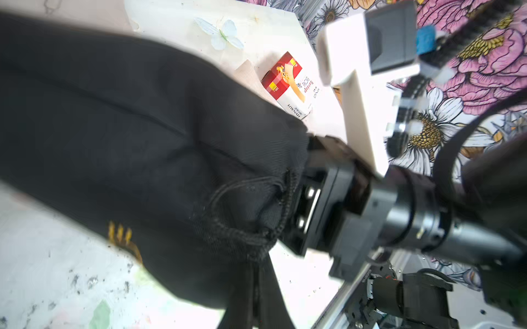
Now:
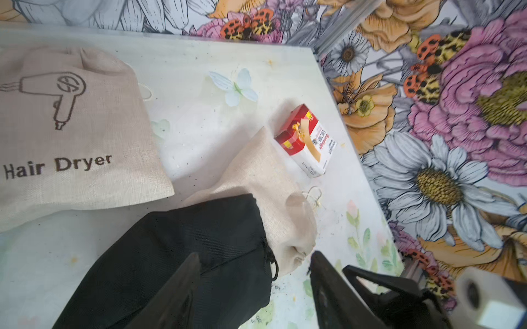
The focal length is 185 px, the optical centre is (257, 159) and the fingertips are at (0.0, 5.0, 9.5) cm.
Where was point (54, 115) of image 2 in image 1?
[44, 2]
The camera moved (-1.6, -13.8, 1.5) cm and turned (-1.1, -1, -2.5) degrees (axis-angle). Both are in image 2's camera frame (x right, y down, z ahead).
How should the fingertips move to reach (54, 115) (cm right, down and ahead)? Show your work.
Same point in image 1: (44, 2)
Lens distortion: small
With the camera's turn undone = (44, 2) rotated by (1.1, 1, 2.5) degrees = (55, -10)
Disparity in y = -10 - 115 = -125 px
Pixels from centre = -10 - 159 = -169 px
Depth = (focal length * move down - pixels from centre * move ahead) / disparity = (185 * (-13.8) - (-169) * 1.5) / (-125) = (-2553 - (-253.5)) / (-125) = -2299.5 / (-125) = 18.4 cm
Right of the camera ~ -20.3 cm
Down from the camera ~ -4.1 cm
From the fingertips = (right, down, depth) - fingertips = (-20.3, -4.1, 18.4) - (0.0, 5.0, 9.5) = (-20.3, -9.1, 8.9) cm
Would the fingertips close on that exact spot? no
